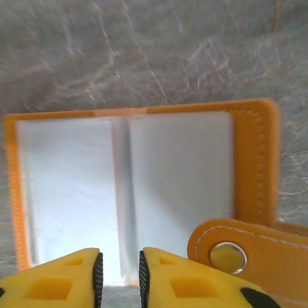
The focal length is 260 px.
what's the in-plane offset to the tab clasp at pixel column 252, row 257 from the tool tip's line
Report lengths in cm. 4.2 cm right, then 0.9 cm up
